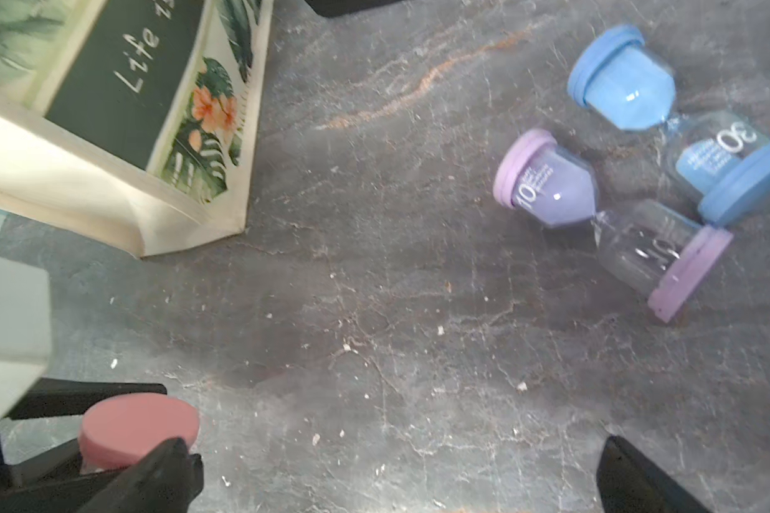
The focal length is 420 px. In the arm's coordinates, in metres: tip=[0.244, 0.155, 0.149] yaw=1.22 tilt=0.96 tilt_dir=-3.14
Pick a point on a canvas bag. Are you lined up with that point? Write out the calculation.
Canvas bag: at (47, 87)
Where the gripper would land, going straight down: (519, 449)
Offset right in the image ≈ -0.209 m
Offset up in the image ≈ 0.166 m
Image right, in the arm's axes = (cos(yaw), sin(yaw)) = (cos(1.22), sin(1.22)) = (0.344, 0.939)
Image up, in the arm's axes = (-sin(yaw), cos(yaw)) = (-0.939, 0.344)
Move = offset right × image right + offset up × image up = -0.209 × (0.344, 0.939) + 0.166 × (-0.939, 0.344) = (-0.228, -0.139) m
Target = tip + move = (0.244, 0.155) + (-0.228, -0.139) = (0.016, 0.016) m
Distance to move = √((-0.228)² + (-0.139)²) = 0.267 m
Lined up (within 0.02 m)? 0.267 ≥ 0.02, so no
